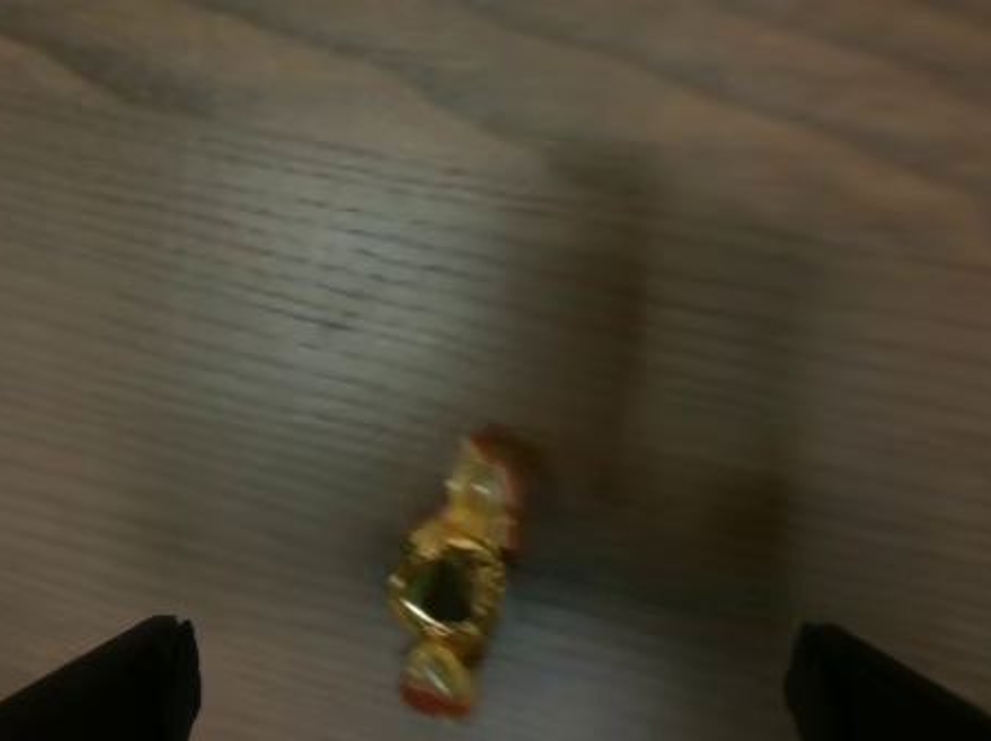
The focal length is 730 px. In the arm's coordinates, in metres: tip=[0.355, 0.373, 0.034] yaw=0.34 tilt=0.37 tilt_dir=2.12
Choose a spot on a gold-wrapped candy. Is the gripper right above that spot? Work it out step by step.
Gold-wrapped candy: pixel (457, 567)
Where the gripper would land: (520, 544)
Gap right in the picture ≈ -0.010 m
Gap up in the picture ≈ -0.003 m
Picture right, in the arm's axes = (cos(yaw), sin(yaw)) = (cos(0.34), sin(0.34)) = (0.943, 0.333)
Picture up, in the arm's axes = (-sin(yaw), cos(yaw)) = (-0.333, 0.943)
Move = gap right × picture right + gap up × picture up = -0.010 × (0.943, 0.333) + (-0.003) × (-0.333, 0.943) = (-0.008, -0.006) m
Target = tip + move = (0.355, 0.373) + (-0.008, -0.006) = (0.347, 0.367) m
Length of the move = √((-0.008)² + (-0.006)²) = 0.010 m
Lined up (within 0.02 m)? 0.010 < 0.02, so yes
